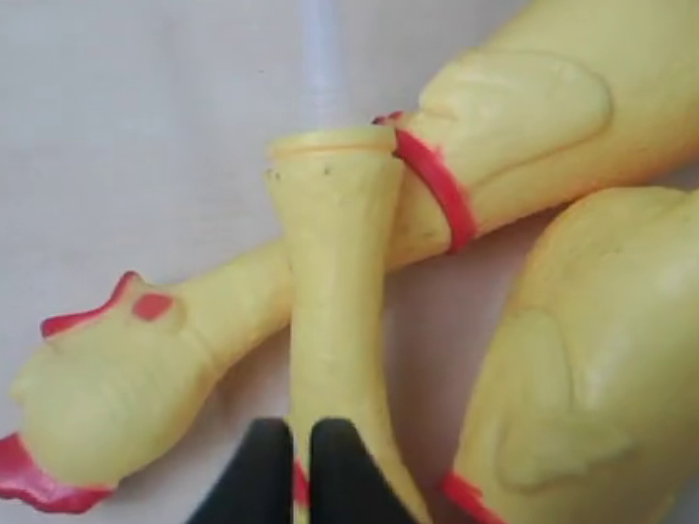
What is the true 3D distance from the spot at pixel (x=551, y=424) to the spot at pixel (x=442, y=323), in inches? about 2.9 inches
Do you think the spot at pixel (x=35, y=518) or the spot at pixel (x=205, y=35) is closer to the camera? the spot at pixel (x=35, y=518)
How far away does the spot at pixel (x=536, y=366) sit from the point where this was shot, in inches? about 9.1 inches
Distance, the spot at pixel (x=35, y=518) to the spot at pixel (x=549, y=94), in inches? about 7.8 inches
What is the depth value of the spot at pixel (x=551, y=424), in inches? about 8.7 inches
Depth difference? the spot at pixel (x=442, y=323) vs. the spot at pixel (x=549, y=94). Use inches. about 1.9 inches
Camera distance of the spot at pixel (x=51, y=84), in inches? about 11.6 inches
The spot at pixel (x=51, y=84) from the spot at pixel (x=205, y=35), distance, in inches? about 2.4 inches
